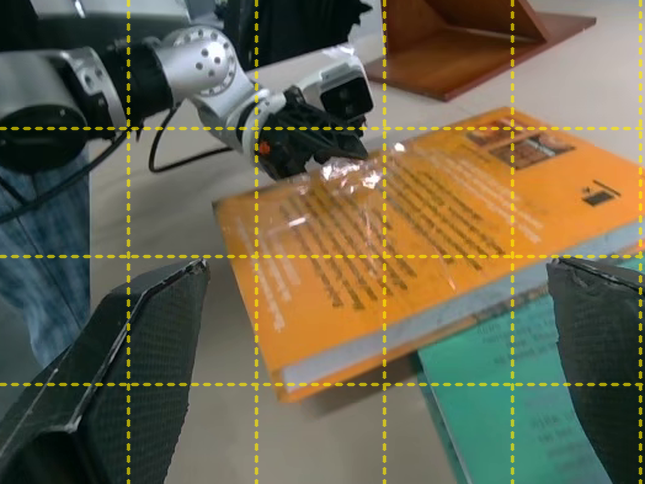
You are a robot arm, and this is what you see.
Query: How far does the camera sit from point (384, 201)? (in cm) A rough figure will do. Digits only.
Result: 29
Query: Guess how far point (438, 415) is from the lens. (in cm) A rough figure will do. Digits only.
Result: 24
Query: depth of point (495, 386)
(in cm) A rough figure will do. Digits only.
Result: 21
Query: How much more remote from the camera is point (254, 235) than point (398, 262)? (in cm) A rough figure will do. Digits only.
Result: 4
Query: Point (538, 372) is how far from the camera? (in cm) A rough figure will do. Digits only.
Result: 21
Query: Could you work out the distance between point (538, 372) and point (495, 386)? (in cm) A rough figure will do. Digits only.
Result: 2
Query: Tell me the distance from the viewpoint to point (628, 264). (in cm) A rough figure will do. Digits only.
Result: 24
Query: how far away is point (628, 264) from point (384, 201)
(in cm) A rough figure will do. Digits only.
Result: 13
